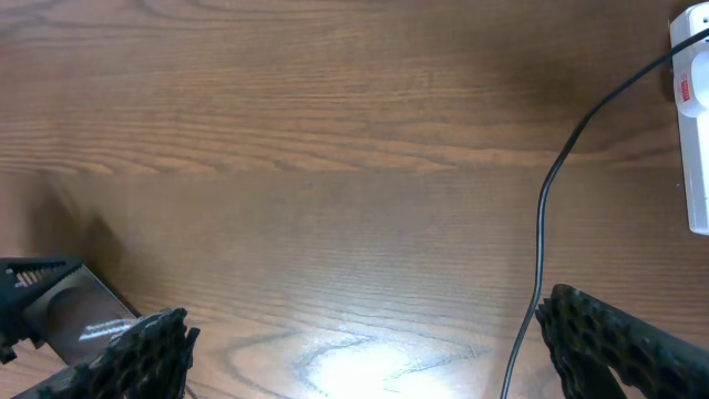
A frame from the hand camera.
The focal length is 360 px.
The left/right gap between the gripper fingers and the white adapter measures 11.2 inches right.
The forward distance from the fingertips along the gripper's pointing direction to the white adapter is 9.9 inches.
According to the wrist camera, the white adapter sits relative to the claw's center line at 2.0 inches up.
